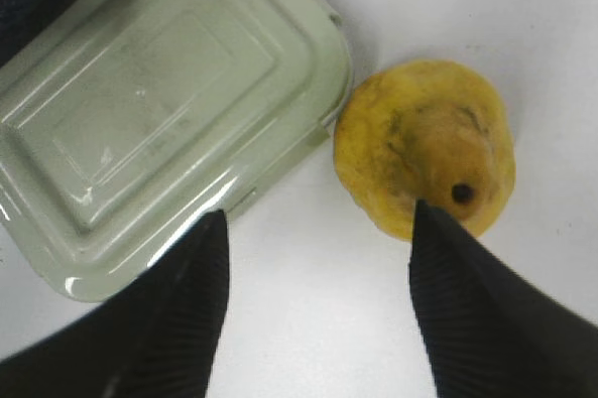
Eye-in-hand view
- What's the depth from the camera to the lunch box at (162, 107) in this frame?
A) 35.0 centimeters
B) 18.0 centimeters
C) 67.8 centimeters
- B) 18.0 centimeters
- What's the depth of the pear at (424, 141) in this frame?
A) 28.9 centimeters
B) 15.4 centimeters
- B) 15.4 centimeters
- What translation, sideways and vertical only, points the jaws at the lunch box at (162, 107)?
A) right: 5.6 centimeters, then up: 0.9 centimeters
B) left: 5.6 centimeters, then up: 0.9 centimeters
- B) left: 5.6 centimeters, then up: 0.9 centimeters
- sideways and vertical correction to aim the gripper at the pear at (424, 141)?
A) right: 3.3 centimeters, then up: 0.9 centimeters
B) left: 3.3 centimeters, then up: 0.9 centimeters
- A) right: 3.3 centimeters, then up: 0.9 centimeters
